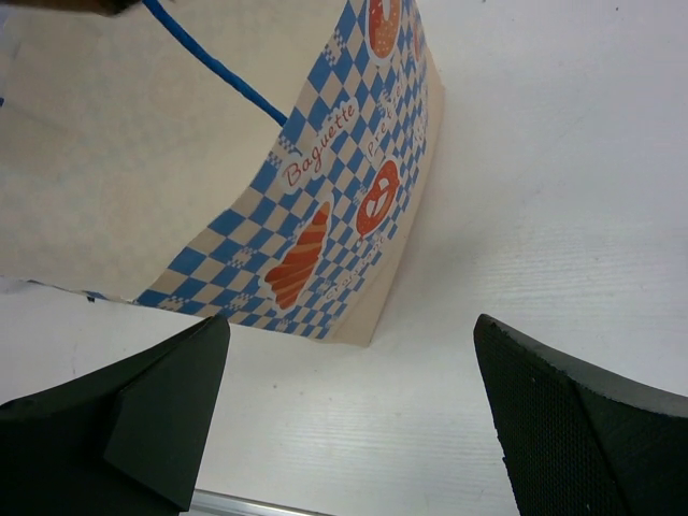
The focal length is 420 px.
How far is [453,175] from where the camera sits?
412 millimetres

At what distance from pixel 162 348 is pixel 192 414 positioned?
0.85 inches

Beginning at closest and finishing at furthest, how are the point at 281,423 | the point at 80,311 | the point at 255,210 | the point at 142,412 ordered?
the point at 142,412 → the point at 255,210 → the point at 281,423 → the point at 80,311

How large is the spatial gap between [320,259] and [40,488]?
199mm

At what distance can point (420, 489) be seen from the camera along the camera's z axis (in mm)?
376

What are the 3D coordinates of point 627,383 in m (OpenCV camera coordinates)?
(0.054, 0.023, 0.082)

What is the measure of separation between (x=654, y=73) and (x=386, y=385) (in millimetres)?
363

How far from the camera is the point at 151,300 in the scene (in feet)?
0.554

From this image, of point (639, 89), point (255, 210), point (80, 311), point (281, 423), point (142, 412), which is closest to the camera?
point (142, 412)

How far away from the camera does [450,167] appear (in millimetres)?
414

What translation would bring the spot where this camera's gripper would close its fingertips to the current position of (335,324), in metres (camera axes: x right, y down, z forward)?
(-0.012, 0.028, 0.182)

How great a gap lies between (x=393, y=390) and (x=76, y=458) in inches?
13.88

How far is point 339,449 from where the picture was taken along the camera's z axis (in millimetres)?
410

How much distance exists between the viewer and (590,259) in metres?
0.355

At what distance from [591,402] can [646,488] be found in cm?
1.5

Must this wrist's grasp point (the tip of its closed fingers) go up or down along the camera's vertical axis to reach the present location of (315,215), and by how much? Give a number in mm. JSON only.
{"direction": "up", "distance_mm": 44}

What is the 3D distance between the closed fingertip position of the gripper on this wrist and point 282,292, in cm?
9.6

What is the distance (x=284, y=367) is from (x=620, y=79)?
419 millimetres

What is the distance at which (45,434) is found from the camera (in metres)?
0.061

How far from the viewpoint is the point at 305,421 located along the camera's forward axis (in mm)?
428

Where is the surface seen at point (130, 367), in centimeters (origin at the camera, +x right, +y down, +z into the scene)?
(-5.0, 2.3, 9.5)

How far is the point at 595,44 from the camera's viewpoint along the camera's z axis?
38.2cm

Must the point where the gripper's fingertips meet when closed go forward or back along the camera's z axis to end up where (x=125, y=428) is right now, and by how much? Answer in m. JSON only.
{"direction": "back", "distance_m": 0.067}

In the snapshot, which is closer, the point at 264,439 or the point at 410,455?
the point at 410,455

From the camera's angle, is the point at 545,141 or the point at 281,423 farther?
the point at 281,423

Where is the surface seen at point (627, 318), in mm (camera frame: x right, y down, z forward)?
(222, 44, 338)

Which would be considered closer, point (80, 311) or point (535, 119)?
point (535, 119)
